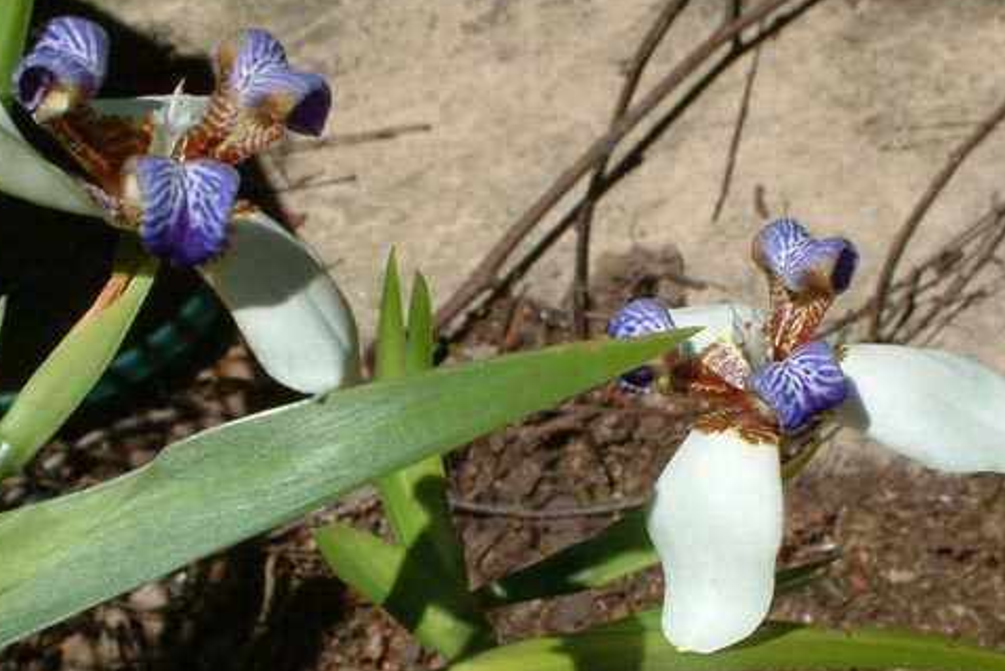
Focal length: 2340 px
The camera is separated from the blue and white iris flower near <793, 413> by 17.2 in.
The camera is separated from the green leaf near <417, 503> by 19.1 in.
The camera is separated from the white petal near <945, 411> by 17.5 in.
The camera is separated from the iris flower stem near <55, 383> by 16.5 in.
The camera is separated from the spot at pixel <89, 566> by 15.4 in.
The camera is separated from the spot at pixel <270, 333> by 16.8 in.
